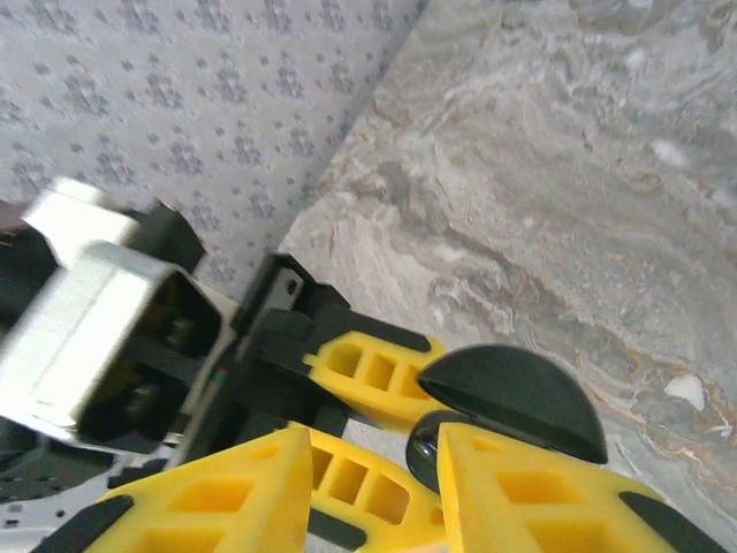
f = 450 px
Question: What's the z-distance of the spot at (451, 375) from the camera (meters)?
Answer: About 0.107 meters.

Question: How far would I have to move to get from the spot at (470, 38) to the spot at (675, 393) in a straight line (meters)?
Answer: About 0.471 meters.

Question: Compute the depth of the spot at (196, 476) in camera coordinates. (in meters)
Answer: About 0.071 meters.

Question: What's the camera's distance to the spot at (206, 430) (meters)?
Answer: About 0.137 meters.

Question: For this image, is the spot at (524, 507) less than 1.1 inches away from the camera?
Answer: Nope.

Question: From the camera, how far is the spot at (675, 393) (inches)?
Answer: About 10.8 inches.

